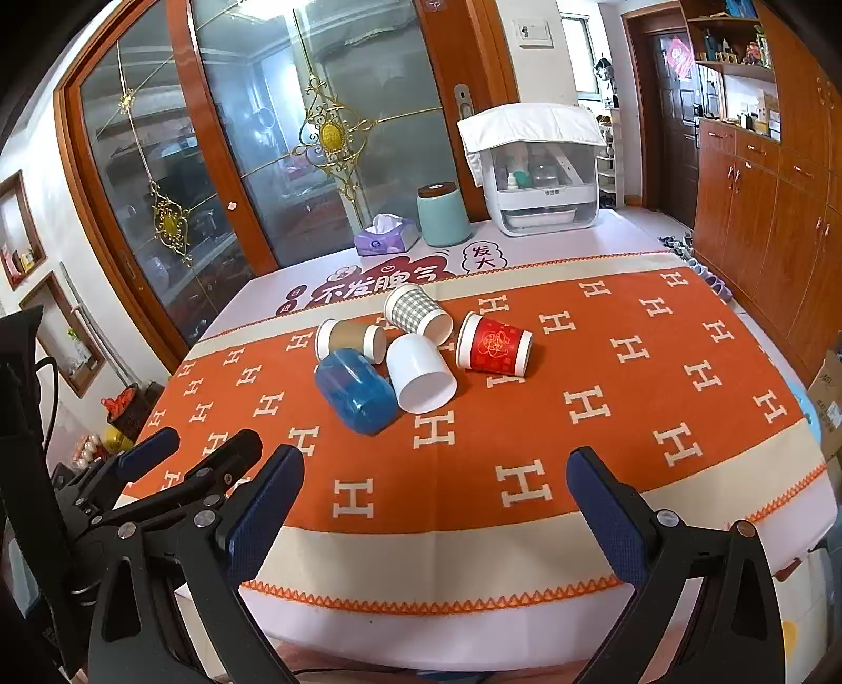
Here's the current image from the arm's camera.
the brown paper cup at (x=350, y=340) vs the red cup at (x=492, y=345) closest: red cup
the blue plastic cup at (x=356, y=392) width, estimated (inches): 2.7
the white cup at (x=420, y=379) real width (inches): 2.5
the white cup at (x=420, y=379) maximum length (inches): 3.9
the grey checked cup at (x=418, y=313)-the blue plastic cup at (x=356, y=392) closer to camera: blue plastic cup
